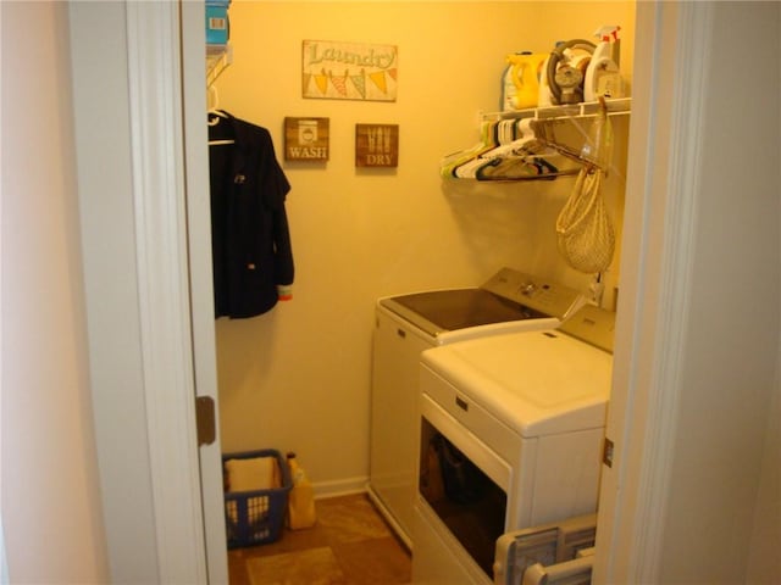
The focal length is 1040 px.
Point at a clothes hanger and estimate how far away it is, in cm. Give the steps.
Position in the image: (215, 115)
Edges: (210, 85), (220, 144)
Span in pixels = sqrt((220 - 210)^2 + (144 - 85)^2) = 60 px
True span ≈ 22.0 cm
Depth = focal length * true span / span in pixels = 1040 * 22.0 / 60 = 381.3 cm
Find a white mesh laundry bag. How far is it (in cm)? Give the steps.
Position in the image: (588, 206)
Edges: (581, 271), (601, 100)
Span in pixels = sqrt((601 - 581)^2 + (271 - 100)^2) = 172 px
True span ≈ 58.2 cm
Depth = focal length * true span / span in pixels = 1040 * 58.2 / 172 = 351.9 cm
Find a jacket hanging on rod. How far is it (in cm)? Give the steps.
Position in the image: (248, 218)
Edges: (238, 118), (253, 316)
Span in pixels = sqrt((253 - 238)^2 + (316 - 118)^2) = 199 px
True span ≈ 74.9 cm
Depth = focal length * true span / span in pixels = 1040 * 74.9 / 199 = 391.4 cm
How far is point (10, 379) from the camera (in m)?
2.080
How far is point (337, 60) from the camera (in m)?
4.084
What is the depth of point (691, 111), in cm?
248.3
